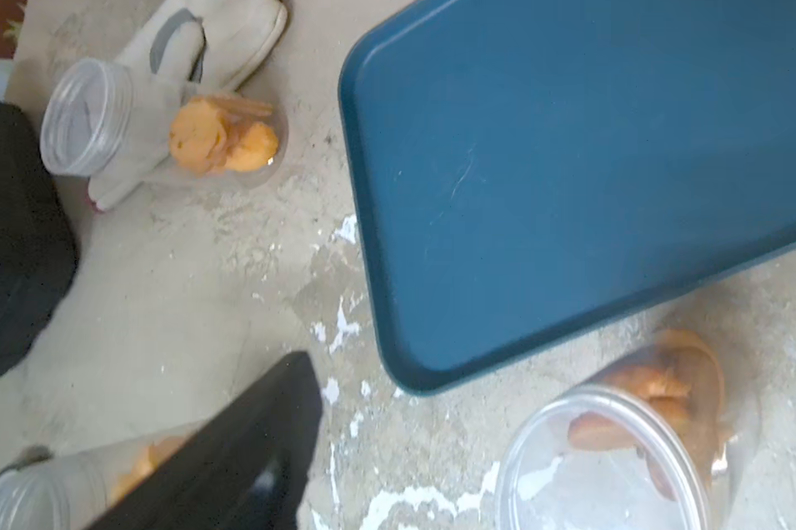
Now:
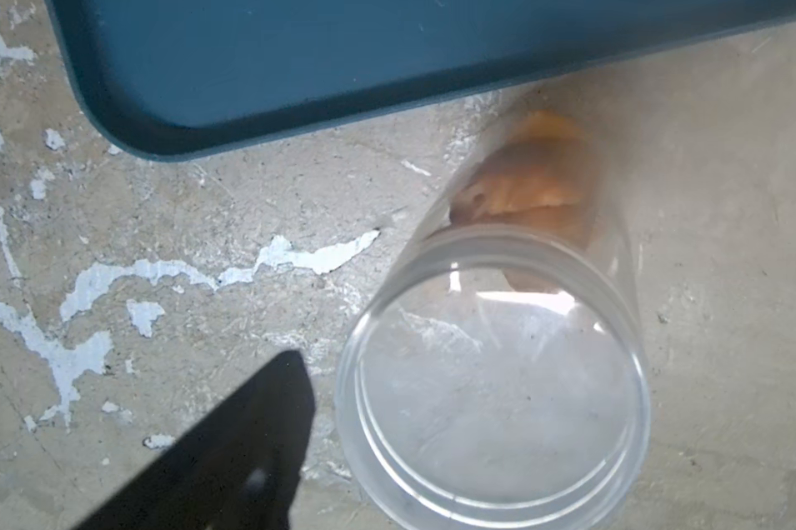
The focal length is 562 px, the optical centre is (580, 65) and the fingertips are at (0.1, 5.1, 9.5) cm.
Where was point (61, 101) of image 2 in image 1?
[371, 359]
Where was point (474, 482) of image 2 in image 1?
out of view
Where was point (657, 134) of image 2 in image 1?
[780, 344]
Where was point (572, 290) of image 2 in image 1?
[636, 440]
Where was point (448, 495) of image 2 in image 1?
out of view
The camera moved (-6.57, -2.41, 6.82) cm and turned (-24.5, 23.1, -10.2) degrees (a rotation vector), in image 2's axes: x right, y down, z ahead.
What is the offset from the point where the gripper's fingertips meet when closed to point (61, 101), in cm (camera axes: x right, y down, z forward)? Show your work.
Match in image 1: (371, 359)
Lens distortion: small, but non-square pixels can throw off triangulation
Depth ≈ 22.8 cm
Right of the camera = (x − centre x) × depth / focal length = (61 − 580) × 22.8 / 562 = -21.1 cm
Down from the camera = (y − centre y) × depth / focal length = (101 − 65) × 22.8 / 562 = 1.5 cm
Offset = (right, down, depth) − fingertips = (-21.1, 1.5, 22.8) − (0.1, 5.1, 9.5) = (-21.2, -3.6, 13.3) cm
If I closed now, would that point be between the fingertips? no
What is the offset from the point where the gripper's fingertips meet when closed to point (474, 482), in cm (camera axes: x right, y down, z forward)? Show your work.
Match in image 1: out of view, so can't triangulate
Depth ≈ 12.0 cm
Right of the camera ≈ -2.3 cm
Down from the camera ≈ 8.3 cm
Offset = (right, down, depth) − fingertips = (-2.3, 8.3, 12.0) − (0.1, 5.1, 9.5) = (-2.4, 3.2, 2.5) cm
If I closed now, would that point be between the fingertips? no
